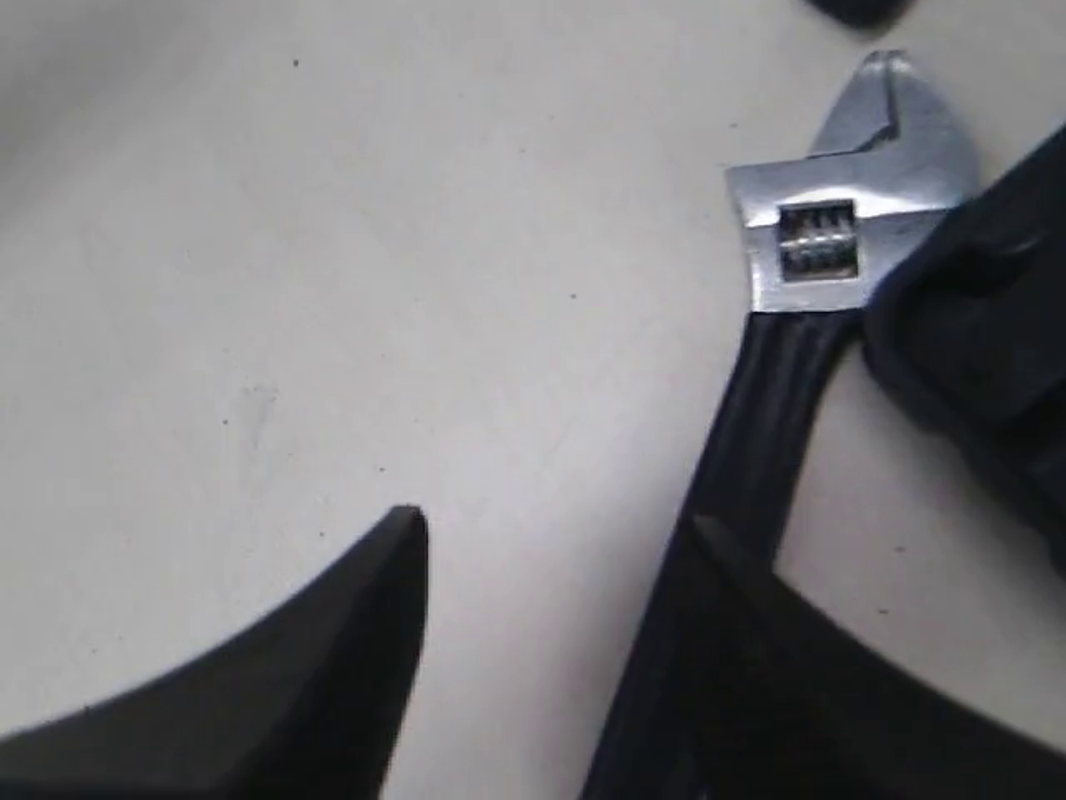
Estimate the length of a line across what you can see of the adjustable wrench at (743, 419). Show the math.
True span ≈ 16.5 cm
Opposite edges: (608, 718), (908, 58)
Span in the image = √((908 − 608)² + (718 − 58)²) = 725 px
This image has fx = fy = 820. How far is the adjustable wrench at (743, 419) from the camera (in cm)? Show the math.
Distance = focal length × true span / span in the image = 820 × 16.5 / 725 = 18.7 cm
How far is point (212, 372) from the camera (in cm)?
22.1
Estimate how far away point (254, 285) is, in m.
0.22
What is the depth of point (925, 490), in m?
0.18
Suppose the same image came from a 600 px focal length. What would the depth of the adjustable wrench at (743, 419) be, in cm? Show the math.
Distance = focal length × true span / span in the image = 600 × 16.5 / 725 = 13.7 cm
